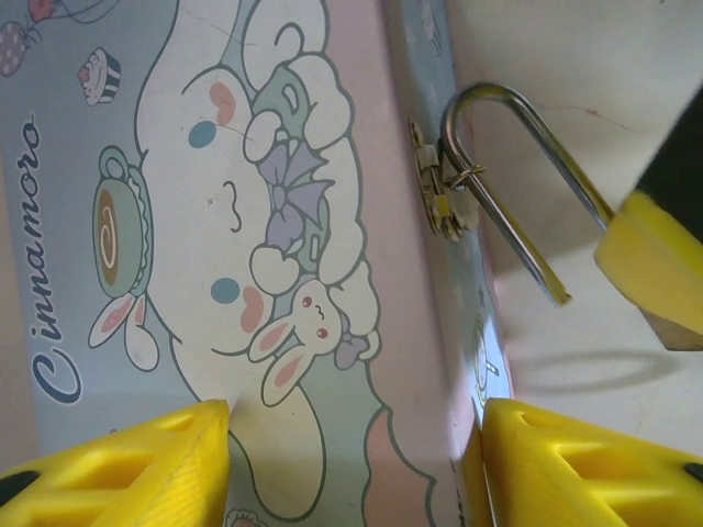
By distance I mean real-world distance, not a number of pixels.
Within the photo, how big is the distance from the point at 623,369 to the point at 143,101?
144 mm

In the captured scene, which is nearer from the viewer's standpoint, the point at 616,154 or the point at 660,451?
the point at 660,451

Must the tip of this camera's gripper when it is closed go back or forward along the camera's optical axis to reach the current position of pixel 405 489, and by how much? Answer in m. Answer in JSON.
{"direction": "back", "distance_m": 0.019}

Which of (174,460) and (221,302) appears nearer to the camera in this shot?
(174,460)

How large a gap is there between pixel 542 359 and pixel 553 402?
0.01 m

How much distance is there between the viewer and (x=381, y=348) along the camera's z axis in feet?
0.24

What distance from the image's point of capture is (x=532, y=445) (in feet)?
0.23

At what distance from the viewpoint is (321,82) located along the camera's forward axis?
76 millimetres

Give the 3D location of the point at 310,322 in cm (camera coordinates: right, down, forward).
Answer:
(-0.8, 1.1, 8.0)

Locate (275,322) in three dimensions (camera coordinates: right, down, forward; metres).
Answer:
(-0.015, 0.011, 0.084)

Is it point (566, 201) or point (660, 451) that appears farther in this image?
point (566, 201)

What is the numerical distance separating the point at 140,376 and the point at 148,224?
0.120ft

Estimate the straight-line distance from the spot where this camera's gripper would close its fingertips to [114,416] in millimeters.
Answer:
64

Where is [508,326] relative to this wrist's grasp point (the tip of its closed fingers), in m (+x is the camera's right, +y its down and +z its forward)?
(0.047, -0.015, 0.042)

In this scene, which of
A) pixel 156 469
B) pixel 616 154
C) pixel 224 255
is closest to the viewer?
pixel 156 469

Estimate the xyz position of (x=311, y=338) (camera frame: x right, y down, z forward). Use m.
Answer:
(-0.008, 0.014, 0.080)

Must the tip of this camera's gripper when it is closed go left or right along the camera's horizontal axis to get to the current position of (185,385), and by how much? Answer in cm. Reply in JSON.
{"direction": "left", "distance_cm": 3.9}

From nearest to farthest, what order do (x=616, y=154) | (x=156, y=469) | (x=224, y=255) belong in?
(x=156, y=469)
(x=224, y=255)
(x=616, y=154)

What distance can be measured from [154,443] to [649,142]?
139 millimetres

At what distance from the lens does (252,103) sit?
84 mm

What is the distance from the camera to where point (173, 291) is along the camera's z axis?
0.10 m

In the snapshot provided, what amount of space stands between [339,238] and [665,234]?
5.1 centimetres

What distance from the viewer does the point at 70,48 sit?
4.25 inches

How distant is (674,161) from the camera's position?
5.9 cm

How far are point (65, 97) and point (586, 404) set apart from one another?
16.7cm

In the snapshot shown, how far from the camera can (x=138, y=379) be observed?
0.340 ft

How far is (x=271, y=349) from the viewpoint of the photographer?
84 millimetres
